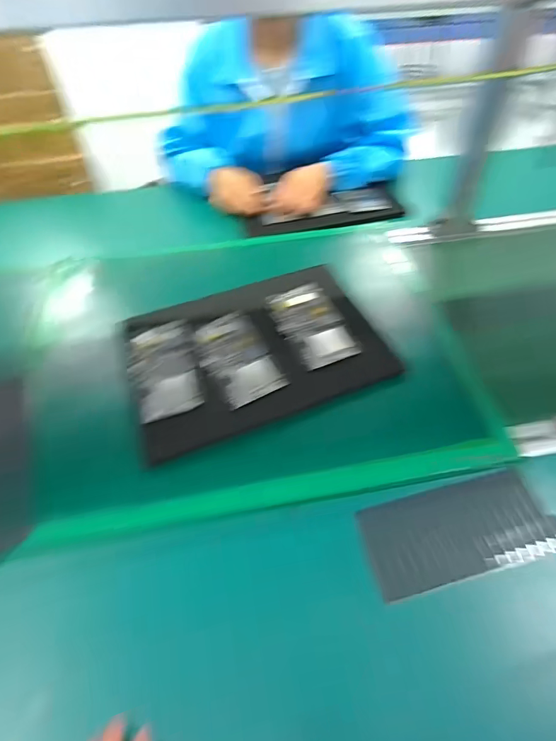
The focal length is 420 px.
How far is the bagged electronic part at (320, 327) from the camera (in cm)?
62.6
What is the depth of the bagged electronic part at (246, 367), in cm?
59.0
